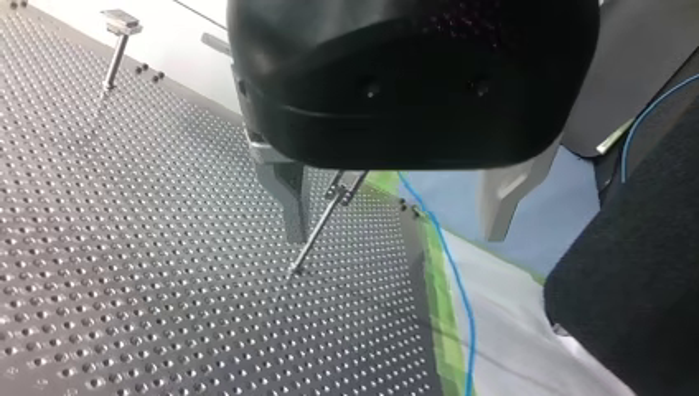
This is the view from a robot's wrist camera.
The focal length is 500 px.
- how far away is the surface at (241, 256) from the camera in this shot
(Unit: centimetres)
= 57.5
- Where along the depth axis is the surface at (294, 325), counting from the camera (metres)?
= 0.523
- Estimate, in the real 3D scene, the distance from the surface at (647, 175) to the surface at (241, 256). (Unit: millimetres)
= 718
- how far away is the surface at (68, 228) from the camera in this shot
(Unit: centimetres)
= 47.5
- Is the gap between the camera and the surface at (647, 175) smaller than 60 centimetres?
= No
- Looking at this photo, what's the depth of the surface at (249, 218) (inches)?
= 25.6
